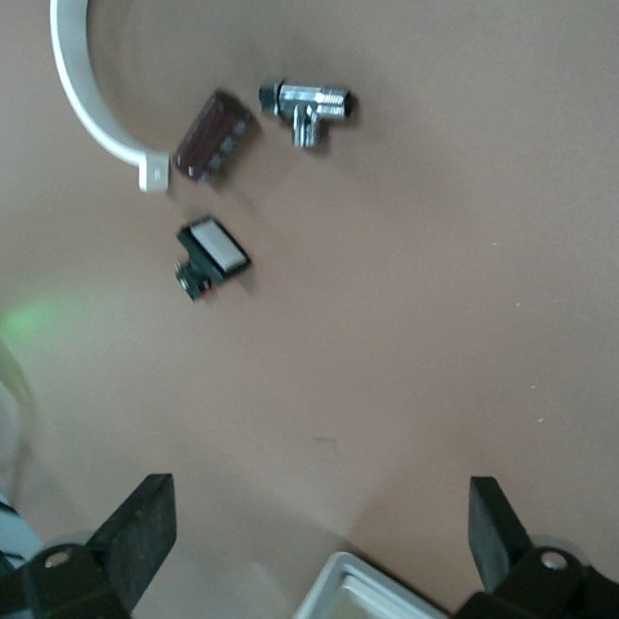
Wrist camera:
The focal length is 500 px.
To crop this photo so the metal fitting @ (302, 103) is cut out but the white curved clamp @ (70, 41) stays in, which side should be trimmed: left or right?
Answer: right
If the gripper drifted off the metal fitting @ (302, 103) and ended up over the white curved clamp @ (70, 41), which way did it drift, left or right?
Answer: left
